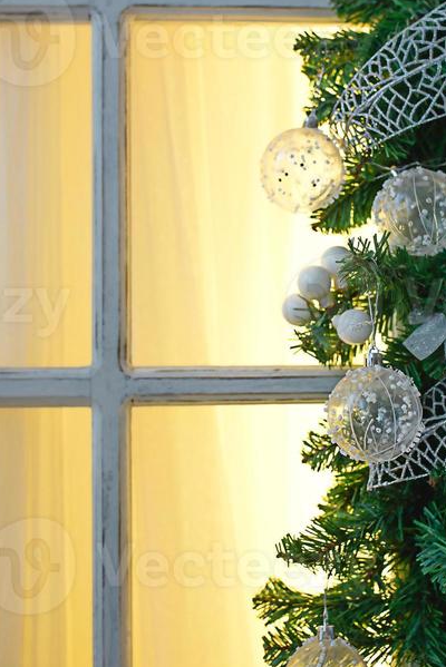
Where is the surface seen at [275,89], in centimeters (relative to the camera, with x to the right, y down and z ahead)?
(6, -27, 105)

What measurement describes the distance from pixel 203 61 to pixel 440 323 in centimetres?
44

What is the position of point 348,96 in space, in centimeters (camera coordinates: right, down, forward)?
(11, -20, 81)

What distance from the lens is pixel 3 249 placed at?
103cm

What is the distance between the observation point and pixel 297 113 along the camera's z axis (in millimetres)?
1049

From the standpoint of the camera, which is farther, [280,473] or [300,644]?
[280,473]

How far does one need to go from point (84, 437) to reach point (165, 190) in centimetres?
28

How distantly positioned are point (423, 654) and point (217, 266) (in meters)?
0.46

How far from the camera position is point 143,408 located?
1.03m

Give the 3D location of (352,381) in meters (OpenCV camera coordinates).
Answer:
(0.10, 0.04, 0.73)

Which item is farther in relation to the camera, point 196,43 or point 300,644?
point 196,43

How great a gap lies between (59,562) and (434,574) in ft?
1.38

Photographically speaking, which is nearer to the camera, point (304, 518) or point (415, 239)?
point (415, 239)

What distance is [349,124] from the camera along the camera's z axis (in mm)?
805

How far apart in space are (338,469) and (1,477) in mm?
372

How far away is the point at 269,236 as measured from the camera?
1042 millimetres

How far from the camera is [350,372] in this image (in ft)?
2.44

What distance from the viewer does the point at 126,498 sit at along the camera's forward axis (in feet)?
3.32

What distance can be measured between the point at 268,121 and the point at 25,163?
269mm

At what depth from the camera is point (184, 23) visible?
1049mm

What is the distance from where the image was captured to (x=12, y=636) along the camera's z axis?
1014mm
